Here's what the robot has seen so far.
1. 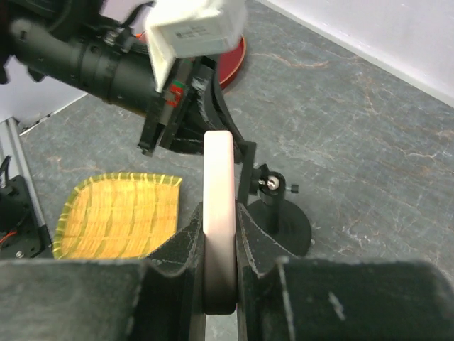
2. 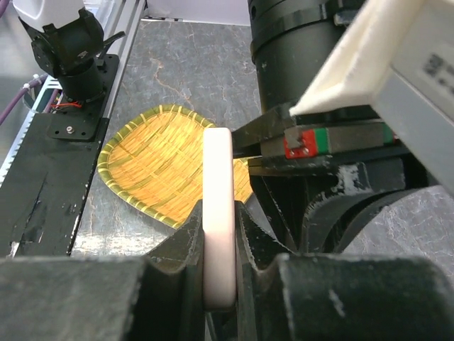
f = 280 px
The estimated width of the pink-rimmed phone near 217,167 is 12 mm.
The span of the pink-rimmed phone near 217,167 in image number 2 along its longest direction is 69 mm.
